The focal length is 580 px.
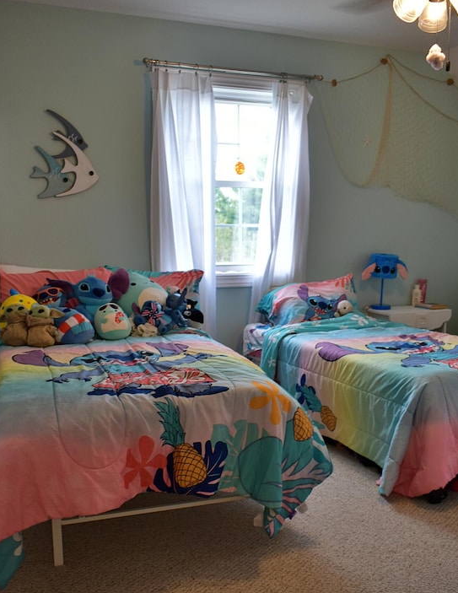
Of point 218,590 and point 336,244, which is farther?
point 336,244

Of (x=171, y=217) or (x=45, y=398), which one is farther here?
(x=171, y=217)

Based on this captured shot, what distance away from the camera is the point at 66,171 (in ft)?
11.8

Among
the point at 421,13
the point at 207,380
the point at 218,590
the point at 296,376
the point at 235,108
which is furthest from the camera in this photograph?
the point at 235,108

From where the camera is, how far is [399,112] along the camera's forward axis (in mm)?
4417

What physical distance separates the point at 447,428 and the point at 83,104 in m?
2.81

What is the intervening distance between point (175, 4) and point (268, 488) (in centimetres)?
288

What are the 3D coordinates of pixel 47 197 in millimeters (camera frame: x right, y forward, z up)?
(-1117, 3579, 608)

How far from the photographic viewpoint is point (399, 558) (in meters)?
2.02

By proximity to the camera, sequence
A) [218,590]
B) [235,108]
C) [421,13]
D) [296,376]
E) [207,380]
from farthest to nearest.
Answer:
[235,108], [296,376], [421,13], [207,380], [218,590]

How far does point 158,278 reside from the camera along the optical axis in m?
3.57

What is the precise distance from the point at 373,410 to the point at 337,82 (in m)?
2.60

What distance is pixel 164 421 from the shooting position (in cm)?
197

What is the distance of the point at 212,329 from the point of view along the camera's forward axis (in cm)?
392

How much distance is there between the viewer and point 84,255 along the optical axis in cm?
370

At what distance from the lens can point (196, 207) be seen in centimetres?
380

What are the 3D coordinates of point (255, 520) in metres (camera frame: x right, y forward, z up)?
(0.10, 2.17, -0.85)

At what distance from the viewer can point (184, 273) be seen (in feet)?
11.9

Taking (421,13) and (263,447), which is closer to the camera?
(263,447)

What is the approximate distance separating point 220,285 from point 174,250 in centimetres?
46

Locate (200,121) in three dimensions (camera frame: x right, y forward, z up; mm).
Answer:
(-186, 3763, 1135)

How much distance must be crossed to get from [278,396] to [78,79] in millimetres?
2513

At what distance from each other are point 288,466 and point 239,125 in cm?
265
